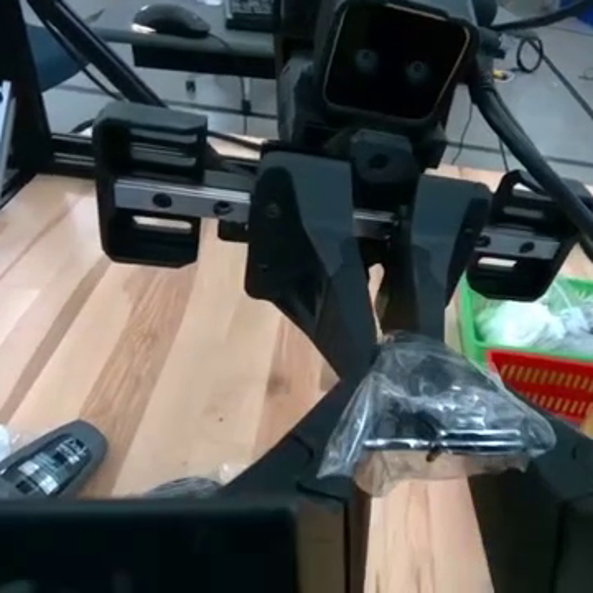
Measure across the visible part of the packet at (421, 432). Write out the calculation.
Actual size: about 2.5 cm
Opposite edges: (352, 394), (492, 472)
Size in pixels = sqrt((492 - 352)^2 + (472 - 394)^2) = 160 px
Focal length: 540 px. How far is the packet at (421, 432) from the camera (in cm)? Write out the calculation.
Distance from the camera = focal length * actual size / size in pixels = 540 * 2.5 / 160 = 8.4 cm
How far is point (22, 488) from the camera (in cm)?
30.9
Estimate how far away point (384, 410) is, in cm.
8.5
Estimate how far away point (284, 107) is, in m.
0.240
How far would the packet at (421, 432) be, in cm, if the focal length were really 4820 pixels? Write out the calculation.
Distance from the camera = focal length * actual size / size in pixels = 4820 * 2.5 / 160 = 75.3 cm
